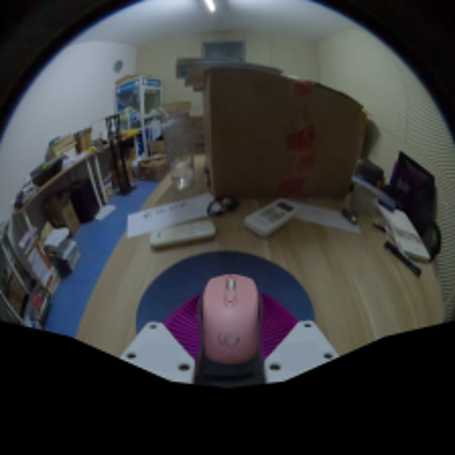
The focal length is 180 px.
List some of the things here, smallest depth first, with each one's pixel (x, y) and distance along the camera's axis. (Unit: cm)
- dark blue round mat: [181, 281], 24.2 cm
- white remote control: [196, 230], 32.1 cm
- cardboard box: [267, 133], 33.5 cm
- white remote control: [271, 218], 34.1 cm
- white paper sheet: [173, 214], 39.0 cm
- black headphones: [224, 206], 39.1 cm
- white paper sheet: [305, 212], 39.2 cm
- cardboard box: [153, 167], 226.6 cm
- cardboard box: [157, 147], 262.8 cm

